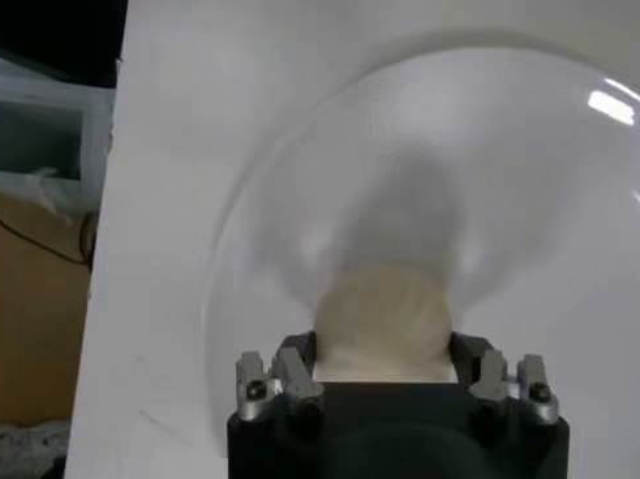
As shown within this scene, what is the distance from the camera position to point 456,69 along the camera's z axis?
0.233 meters

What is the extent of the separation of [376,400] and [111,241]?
0.193m

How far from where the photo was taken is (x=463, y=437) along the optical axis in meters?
0.131

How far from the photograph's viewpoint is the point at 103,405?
0.266 m

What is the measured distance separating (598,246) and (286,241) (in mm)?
188

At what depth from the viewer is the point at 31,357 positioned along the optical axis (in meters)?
1.013

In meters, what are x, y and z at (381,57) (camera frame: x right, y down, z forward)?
(0.037, -0.109, 0.254)

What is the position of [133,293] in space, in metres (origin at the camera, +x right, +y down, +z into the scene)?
(-0.110, 0.032, 0.266)

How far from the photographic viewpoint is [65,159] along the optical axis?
2.655 feet

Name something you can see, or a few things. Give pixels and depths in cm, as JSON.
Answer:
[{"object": "white plate", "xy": [567, 197], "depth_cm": 24.1}]

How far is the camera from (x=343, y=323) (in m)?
0.217

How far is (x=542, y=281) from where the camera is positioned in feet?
0.803

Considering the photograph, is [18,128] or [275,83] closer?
[275,83]

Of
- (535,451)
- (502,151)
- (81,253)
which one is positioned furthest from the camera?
(81,253)

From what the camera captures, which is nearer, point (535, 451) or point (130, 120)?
point (535, 451)

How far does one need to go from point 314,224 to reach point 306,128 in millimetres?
54

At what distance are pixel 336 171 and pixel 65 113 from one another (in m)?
0.725

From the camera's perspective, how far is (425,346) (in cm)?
21.2
